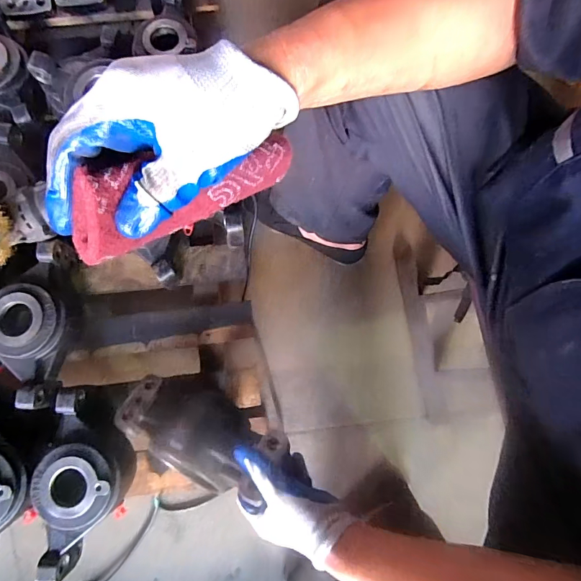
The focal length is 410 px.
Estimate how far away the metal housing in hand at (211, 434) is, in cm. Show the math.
Endpoints: (125, 398), (246, 485)
Actual span ≈ 19.5 cm
Apparent span = sqrt((246 - 125)^2 + (485 - 398)^2) = 149 px
Depth = focal length * actual span / apparent span = 410 * 19.5 / 149 = 53.7 cm
